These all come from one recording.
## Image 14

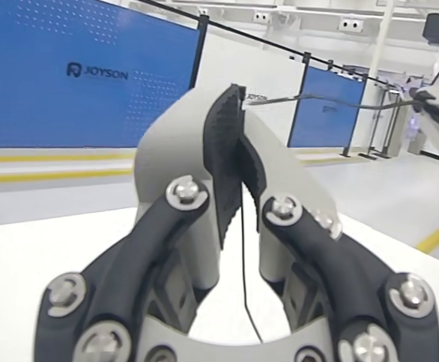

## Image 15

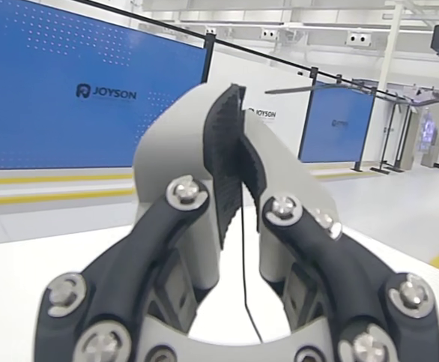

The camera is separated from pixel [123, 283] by 0.09 metres.
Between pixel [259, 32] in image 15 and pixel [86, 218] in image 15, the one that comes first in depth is pixel [86, 218] in image 15.
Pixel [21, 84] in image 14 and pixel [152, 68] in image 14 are 0.88 metres apart.
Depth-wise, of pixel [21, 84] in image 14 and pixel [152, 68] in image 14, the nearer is pixel [21, 84] in image 14.
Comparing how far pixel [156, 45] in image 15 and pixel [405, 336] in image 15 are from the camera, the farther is pixel [156, 45] in image 15.
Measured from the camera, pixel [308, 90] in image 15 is 3.53 metres away.
